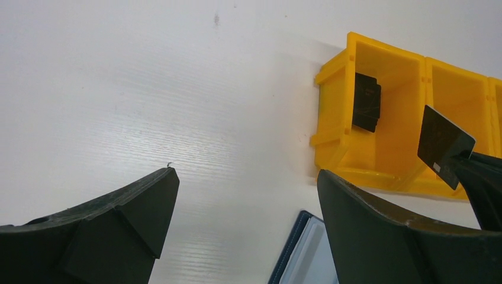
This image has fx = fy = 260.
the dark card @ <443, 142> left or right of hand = Right.
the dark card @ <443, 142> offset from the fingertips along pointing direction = 7.2 cm.
